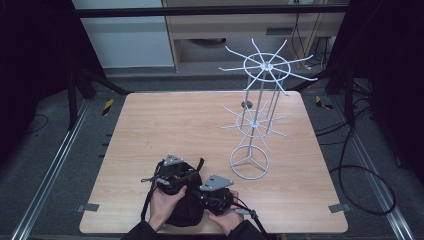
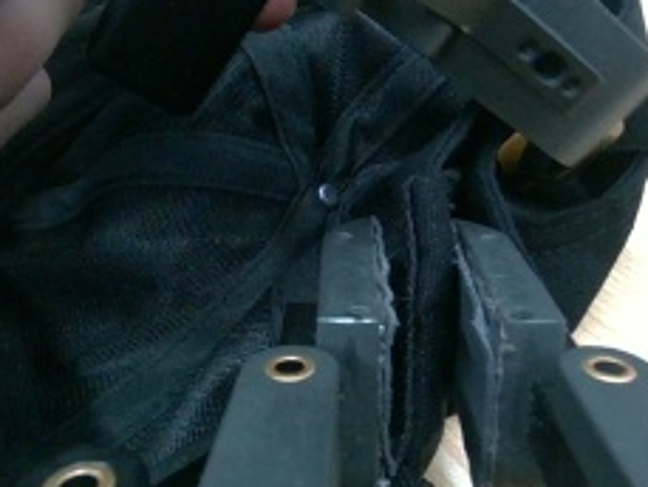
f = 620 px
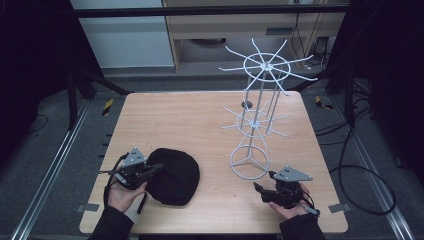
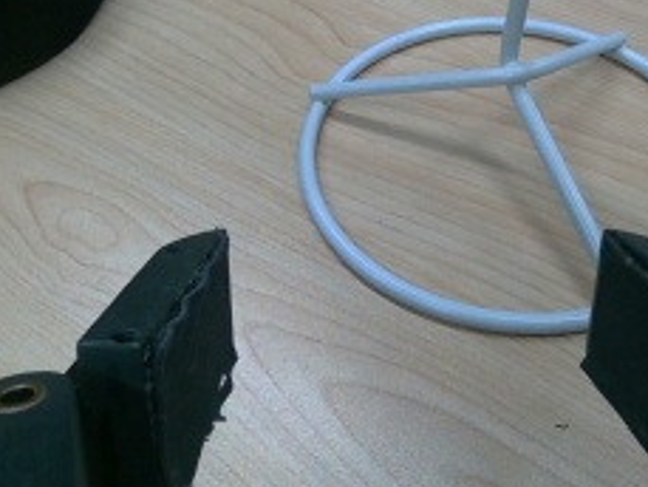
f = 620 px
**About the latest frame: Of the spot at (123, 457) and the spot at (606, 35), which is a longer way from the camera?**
The spot at (606, 35).

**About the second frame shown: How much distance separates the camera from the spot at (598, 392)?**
Around 6.3 centimeters.

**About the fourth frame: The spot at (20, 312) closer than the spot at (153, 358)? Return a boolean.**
False

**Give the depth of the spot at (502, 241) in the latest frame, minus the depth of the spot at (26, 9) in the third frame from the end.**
7.4 centimeters.

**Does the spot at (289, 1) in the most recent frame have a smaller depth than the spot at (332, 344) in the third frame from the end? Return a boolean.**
False

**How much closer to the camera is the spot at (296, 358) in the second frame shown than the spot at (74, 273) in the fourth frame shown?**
11.5 centimeters.

